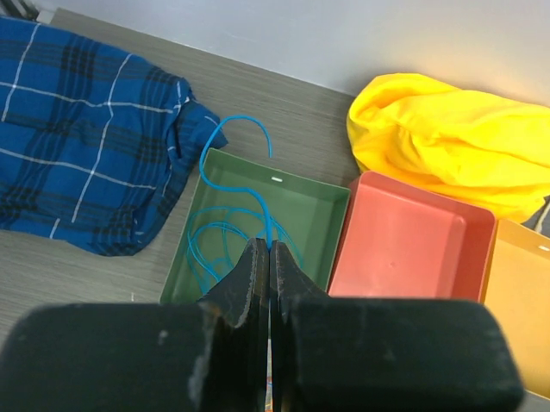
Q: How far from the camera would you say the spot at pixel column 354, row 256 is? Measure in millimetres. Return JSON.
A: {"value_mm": 457}
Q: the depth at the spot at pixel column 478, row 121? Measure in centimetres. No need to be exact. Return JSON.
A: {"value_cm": 38}
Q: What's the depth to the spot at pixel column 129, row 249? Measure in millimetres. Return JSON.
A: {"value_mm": 417}
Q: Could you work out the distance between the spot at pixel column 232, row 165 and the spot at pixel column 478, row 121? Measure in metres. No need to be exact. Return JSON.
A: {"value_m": 0.29}
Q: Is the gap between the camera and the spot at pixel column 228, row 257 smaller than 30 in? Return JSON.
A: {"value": true}
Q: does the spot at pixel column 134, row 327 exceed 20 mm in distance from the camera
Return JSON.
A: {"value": true}
